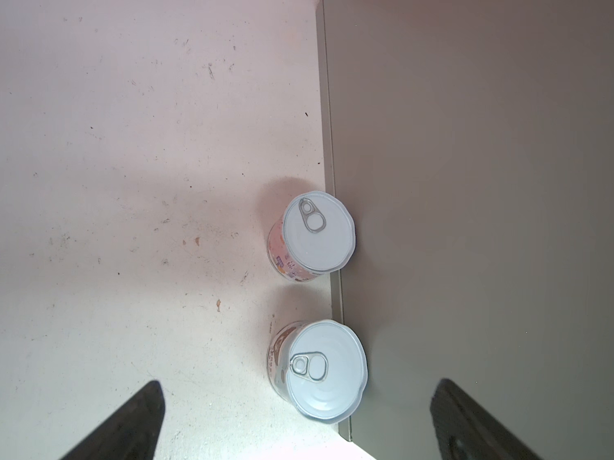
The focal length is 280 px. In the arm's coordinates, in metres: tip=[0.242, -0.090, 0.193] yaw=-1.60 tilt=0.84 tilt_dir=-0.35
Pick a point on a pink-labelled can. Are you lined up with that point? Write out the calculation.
Pink-labelled can: pixel (318, 232)
Spot straight below the gripper: (227, 362)
Offset right in the picture ≈ 0.067 m
Offset up in the picture ≈ 0.108 m
Picture right, in the arm's axes = (cos(yaw), sin(yaw)) = (cos(-1.60), sin(-1.60)) = (-0.029, -1.000)
Picture up, in the arm's axes = (-sin(yaw), cos(yaw)) = (1.000, -0.029)
Move = offset right × picture right + offset up × picture up = 0.067 × (-0.029, -1.000) + 0.108 × (1.000, -0.029) = (0.106, -0.070) m
Target = tip + move = (0.242, -0.090) + (0.106, -0.070) = (0.348, -0.160) m
Length of the move = √(0.106² + (-0.070)²) = 0.127 m
Lined up (within 0.02 m)? 0.127 ≥ 0.02, so no
